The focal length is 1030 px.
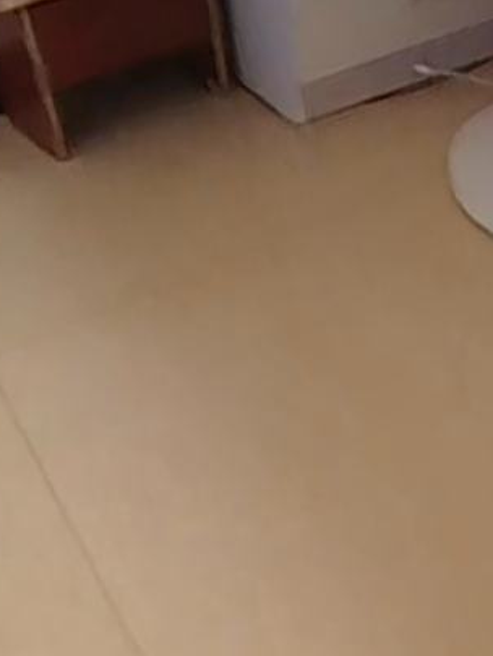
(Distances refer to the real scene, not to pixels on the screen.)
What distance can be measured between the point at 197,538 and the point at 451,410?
324 mm

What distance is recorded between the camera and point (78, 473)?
1.06 meters

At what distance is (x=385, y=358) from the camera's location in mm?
1171

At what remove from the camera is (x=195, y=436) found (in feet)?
3.65

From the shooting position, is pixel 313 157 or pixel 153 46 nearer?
pixel 313 157

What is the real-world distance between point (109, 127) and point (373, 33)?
0.40 m

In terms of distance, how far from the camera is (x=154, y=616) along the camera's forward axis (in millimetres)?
914

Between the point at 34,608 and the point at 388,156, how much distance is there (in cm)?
70.4

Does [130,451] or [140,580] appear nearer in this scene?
[140,580]

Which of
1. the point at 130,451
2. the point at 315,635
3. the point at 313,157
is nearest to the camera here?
the point at 315,635

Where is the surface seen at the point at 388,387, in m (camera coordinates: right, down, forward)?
(0.160, 0.067, 1.157)

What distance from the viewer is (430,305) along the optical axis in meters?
1.21

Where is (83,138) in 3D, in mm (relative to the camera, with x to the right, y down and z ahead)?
(-230, -270, 1478)

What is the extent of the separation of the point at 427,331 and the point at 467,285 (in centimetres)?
7.1

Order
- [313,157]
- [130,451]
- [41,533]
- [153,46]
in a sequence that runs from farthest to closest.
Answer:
[153,46], [313,157], [130,451], [41,533]

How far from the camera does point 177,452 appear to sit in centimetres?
108.4

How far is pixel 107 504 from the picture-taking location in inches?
40.66

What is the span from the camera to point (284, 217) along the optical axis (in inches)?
50.75

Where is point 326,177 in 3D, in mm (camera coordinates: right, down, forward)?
(102, -192, 1301)

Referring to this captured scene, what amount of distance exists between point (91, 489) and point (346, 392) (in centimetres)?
29.9

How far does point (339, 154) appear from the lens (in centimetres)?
133.3

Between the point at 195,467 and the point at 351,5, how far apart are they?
2.264ft

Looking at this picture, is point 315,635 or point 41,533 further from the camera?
point 41,533
